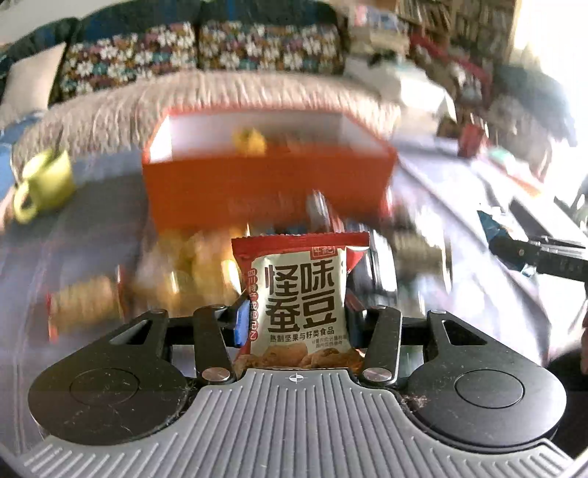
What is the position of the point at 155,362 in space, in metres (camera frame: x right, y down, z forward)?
(-0.039, 0.035, 0.060)

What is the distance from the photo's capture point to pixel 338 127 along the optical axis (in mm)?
427

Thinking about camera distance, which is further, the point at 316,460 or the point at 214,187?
the point at 214,187

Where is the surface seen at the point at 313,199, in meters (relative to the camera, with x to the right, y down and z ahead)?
(0.014, -0.035, 0.305)

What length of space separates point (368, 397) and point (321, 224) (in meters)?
0.222

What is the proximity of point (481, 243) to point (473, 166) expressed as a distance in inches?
14.16

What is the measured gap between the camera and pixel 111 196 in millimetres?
339

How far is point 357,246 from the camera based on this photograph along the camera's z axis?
0.136 m

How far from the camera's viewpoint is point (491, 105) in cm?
131.4

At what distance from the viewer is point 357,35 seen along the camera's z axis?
1.221m

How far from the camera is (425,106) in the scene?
1063 mm

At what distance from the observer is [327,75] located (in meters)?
1.224

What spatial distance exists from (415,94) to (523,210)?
2.579ft

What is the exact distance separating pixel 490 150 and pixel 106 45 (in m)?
1.957

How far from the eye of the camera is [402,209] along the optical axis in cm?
35.1

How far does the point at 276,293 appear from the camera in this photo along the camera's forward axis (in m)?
0.123

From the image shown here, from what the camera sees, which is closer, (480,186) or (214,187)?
(214,187)

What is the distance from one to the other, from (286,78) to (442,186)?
841mm

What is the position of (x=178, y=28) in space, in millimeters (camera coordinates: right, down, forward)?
(-593, -983, 967)

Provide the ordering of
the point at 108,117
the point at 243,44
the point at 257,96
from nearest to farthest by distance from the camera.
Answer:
the point at 108,117
the point at 257,96
the point at 243,44

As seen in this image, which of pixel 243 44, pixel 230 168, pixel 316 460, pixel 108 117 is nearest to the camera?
pixel 316 460

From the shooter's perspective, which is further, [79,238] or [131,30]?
[131,30]

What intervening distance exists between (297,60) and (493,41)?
1.866m
